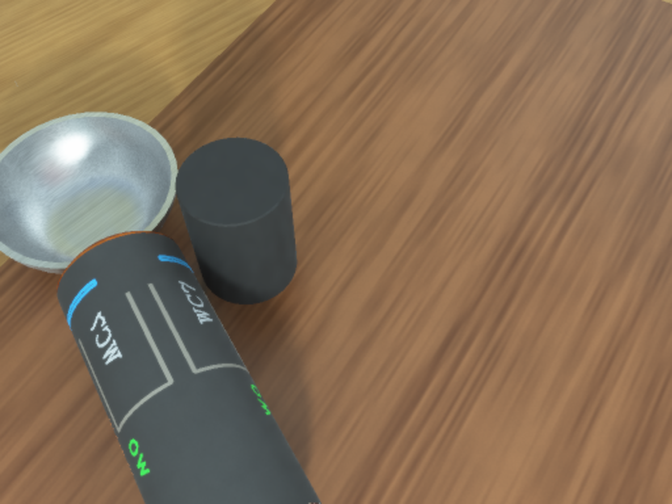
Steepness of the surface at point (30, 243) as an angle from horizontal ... 47°
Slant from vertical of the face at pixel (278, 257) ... 0°
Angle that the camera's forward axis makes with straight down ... 33°
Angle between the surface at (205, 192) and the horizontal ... 0°
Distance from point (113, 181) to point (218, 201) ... 4 inches
